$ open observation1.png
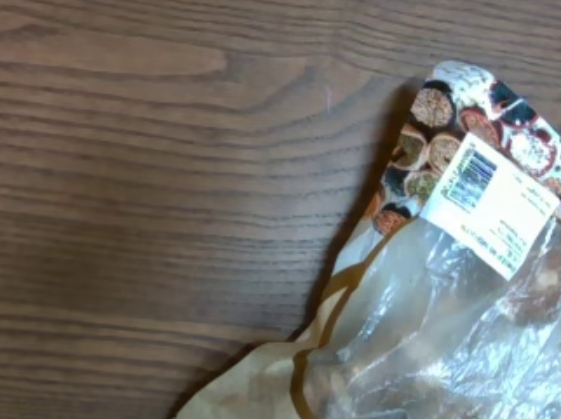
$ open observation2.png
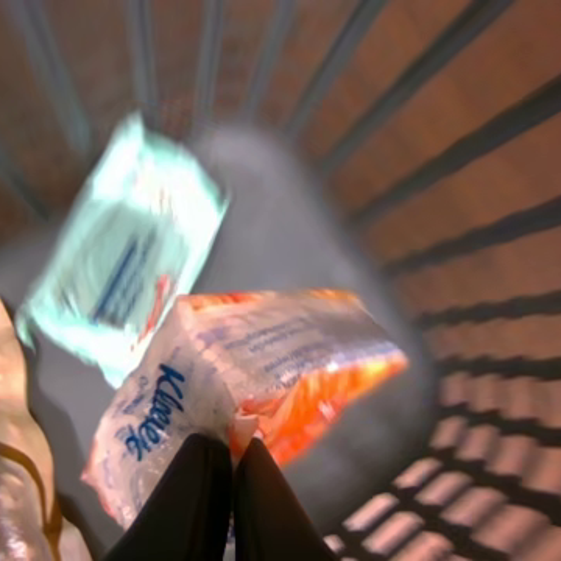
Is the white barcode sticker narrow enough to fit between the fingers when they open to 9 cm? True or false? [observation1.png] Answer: true
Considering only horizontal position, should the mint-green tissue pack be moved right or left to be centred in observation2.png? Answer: right
